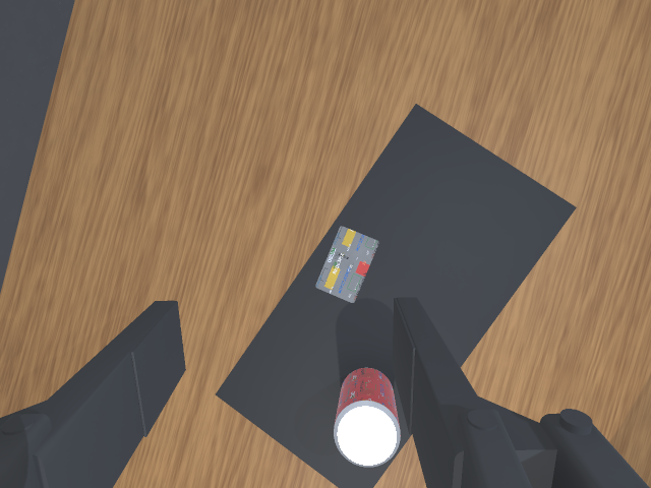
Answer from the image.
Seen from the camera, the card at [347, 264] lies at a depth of 21.2 inches.
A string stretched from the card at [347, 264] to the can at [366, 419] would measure 7.5 inches.
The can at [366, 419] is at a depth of 16.4 inches.
